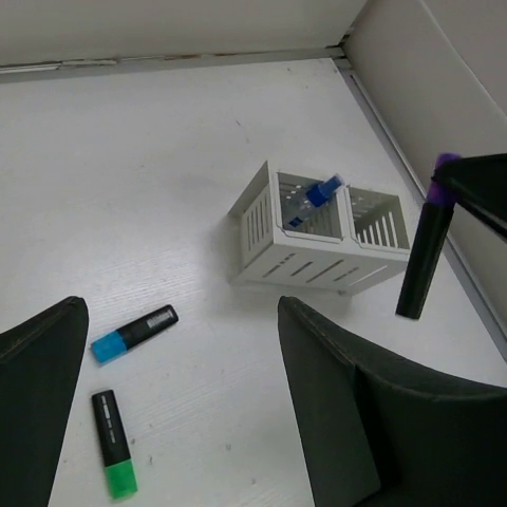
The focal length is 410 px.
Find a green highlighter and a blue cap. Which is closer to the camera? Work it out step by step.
Green highlighter: pixel (120, 475), depth ≈ 40.8 cm
Blue cap: pixel (111, 345), depth ≈ 45.2 cm
Depths: 40.8 < 45.2
Closer: green highlighter
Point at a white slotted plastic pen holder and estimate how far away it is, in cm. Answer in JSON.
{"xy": [350, 247], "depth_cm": 45.1}
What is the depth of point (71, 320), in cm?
13.0
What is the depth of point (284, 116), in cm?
68.5
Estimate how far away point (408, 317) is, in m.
0.257
